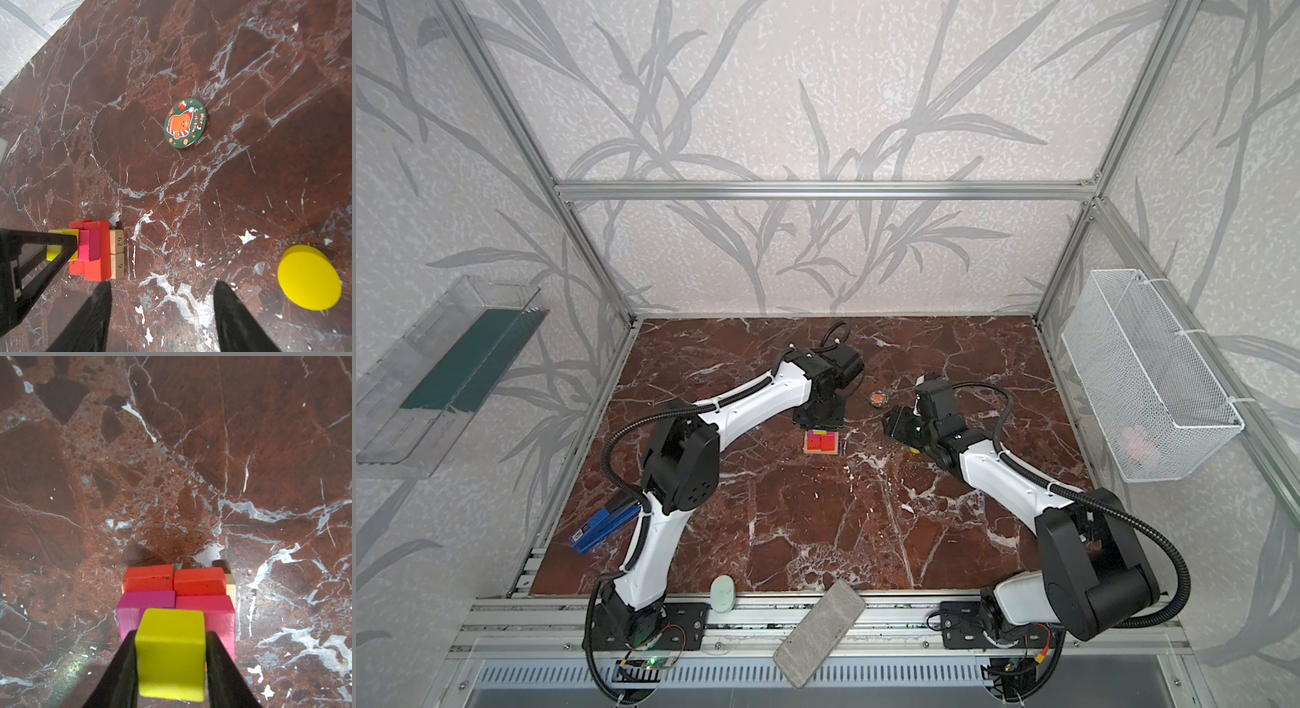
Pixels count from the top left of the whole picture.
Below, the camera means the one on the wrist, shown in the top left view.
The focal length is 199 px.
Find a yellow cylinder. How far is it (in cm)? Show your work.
Position in the image: (308, 277)
Edges: (285, 294), (330, 263)
Size in pixels = sqrt((330 - 285)^2 + (294 - 263)^2) = 55 px
Actual size: about 3.0 cm
Depth = focal length * actual size / size in pixels = 199 * 3.0 / 55 = 10.9 cm
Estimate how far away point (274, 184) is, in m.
0.158
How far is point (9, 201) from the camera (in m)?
0.444
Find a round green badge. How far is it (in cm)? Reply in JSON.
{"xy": [185, 123], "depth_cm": 20.1}
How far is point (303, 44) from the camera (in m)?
0.158
